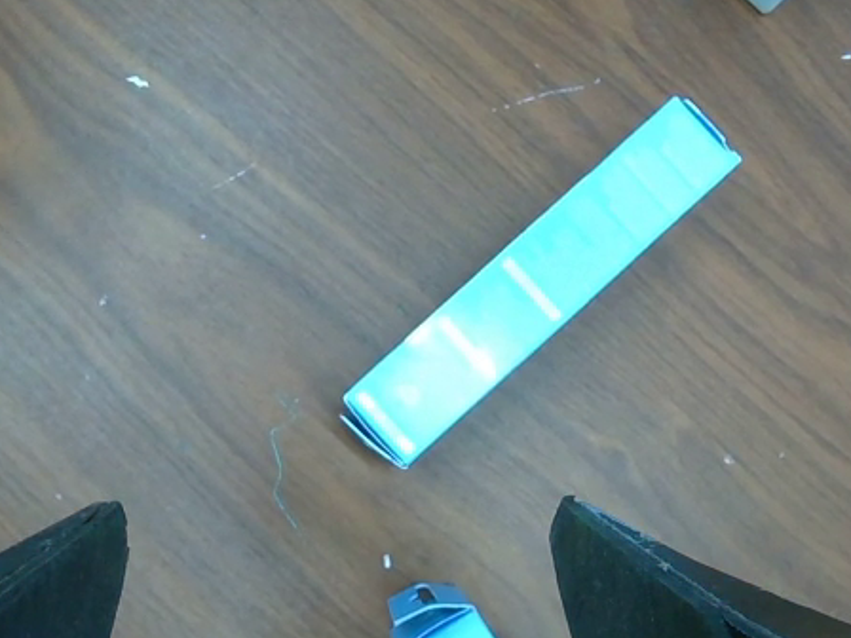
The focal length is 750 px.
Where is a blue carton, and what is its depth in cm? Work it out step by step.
Pixel: (673, 160)
Endpoints: (364, 441), (711, 125)
Size in the image = √((711 - 364)² + (441 - 125)²) = 469 px
True size ≈ 16.2 cm
Depth = focal length · true size / size in the image = 750 · 16.2 / 469 = 25.9 cm
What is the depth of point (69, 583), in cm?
11.9
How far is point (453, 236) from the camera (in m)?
0.293
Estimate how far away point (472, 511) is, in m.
0.292
